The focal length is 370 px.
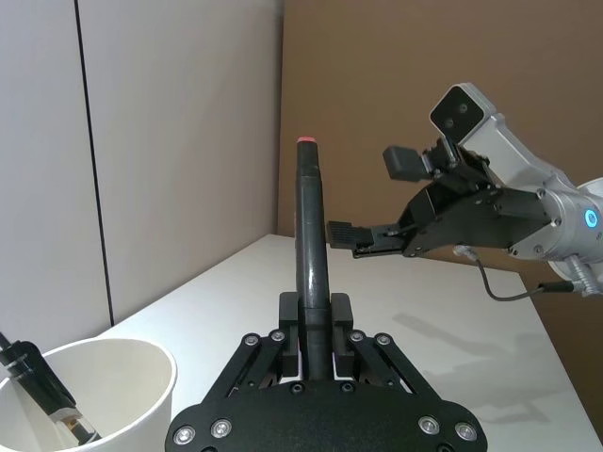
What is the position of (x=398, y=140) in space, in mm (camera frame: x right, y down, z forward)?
(184, -165, 701)

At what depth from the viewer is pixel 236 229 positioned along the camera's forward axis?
72.2 cm

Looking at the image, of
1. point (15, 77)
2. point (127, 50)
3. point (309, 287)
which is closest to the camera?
point (309, 287)

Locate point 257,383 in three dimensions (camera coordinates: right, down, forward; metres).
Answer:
(-0.016, 0.058, 0.138)

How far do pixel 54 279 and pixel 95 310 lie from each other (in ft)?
0.239

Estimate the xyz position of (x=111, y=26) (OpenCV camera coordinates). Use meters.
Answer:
(-0.203, -0.216, 0.394)

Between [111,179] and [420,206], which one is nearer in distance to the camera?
[420,206]

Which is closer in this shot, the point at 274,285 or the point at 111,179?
the point at 111,179

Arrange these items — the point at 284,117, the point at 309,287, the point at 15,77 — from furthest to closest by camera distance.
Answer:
the point at 284,117 > the point at 15,77 > the point at 309,287

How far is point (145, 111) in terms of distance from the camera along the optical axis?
0.459 metres

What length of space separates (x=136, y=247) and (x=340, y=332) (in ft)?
1.302

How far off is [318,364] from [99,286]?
1.228ft

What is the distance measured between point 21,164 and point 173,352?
0.238 meters

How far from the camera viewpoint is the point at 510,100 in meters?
0.616

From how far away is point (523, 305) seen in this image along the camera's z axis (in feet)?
1.874

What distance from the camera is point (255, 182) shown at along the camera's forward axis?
76.7 centimetres

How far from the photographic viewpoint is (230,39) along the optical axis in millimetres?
598

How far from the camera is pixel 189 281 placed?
1.997 feet

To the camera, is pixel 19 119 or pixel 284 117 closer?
pixel 19 119

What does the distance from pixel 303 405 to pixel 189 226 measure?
0.500m

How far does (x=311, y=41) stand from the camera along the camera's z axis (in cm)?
71.4

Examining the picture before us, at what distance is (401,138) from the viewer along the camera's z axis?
69.7 cm

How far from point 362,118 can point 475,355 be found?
1.525 ft
